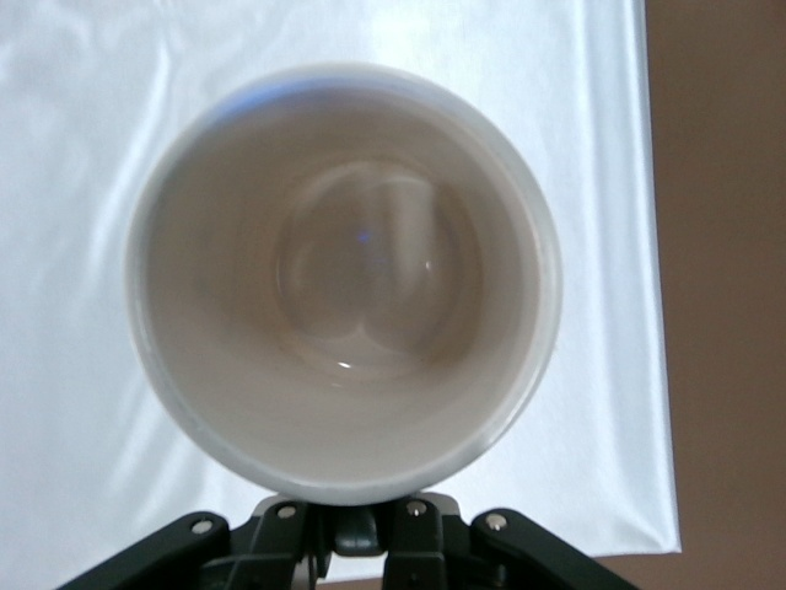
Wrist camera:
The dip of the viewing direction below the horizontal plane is 87°.
